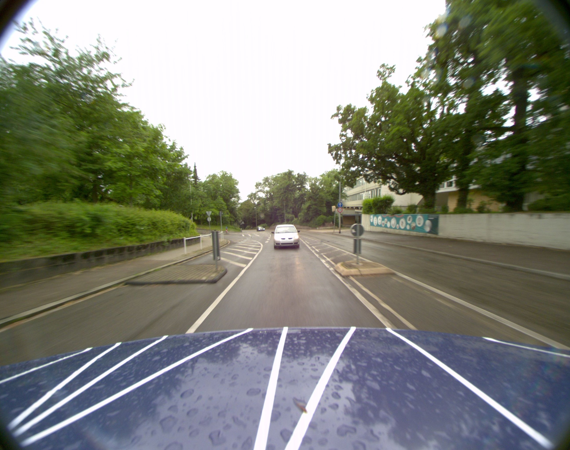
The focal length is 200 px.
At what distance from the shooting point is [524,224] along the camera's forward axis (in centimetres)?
874

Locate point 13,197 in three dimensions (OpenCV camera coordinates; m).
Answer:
(-8.02, -0.88, 5.89)

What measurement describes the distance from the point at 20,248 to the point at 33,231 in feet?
2.67

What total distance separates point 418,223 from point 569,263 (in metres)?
10.0

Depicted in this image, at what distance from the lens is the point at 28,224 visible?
21.6 feet

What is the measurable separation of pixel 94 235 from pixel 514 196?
736 inches

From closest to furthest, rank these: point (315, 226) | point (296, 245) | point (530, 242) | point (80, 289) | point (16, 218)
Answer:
1. point (80, 289)
2. point (16, 218)
3. point (530, 242)
4. point (296, 245)
5. point (315, 226)

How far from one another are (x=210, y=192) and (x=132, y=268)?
152 ft

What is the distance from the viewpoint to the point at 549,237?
789 centimetres

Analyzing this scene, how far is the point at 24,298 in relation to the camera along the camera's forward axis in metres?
4.68

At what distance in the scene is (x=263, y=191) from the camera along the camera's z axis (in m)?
68.1

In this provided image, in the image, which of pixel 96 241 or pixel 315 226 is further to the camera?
pixel 315 226

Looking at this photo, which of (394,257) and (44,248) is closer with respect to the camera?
(44,248)

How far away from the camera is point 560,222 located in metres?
7.56

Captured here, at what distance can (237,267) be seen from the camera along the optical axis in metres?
8.16

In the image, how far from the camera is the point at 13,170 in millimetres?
5925

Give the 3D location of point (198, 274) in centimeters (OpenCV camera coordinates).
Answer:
(-294, 157, 667)

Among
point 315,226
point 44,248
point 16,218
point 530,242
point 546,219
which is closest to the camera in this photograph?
point 16,218

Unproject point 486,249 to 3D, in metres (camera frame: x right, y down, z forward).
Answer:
(9.51, 1.04, 9.49)

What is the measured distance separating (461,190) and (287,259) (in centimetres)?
1260

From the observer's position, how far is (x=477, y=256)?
787 cm

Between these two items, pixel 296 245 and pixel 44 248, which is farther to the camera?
pixel 296 245

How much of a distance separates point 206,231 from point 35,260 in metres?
37.9
